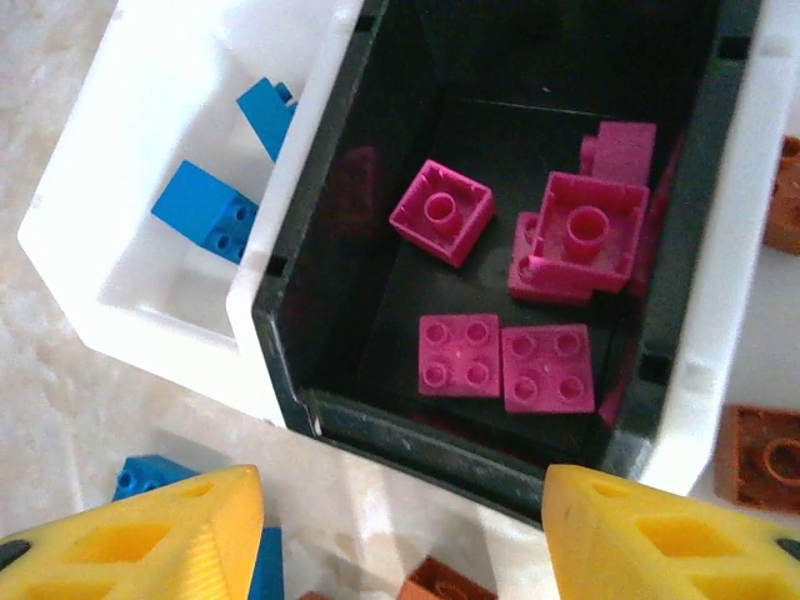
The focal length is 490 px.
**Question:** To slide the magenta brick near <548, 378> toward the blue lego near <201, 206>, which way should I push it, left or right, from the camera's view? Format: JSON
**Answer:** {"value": "left"}

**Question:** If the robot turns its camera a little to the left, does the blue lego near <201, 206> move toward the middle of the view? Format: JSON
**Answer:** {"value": "yes"}

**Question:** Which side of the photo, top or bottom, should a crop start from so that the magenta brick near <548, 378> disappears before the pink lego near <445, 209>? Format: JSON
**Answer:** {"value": "bottom"}

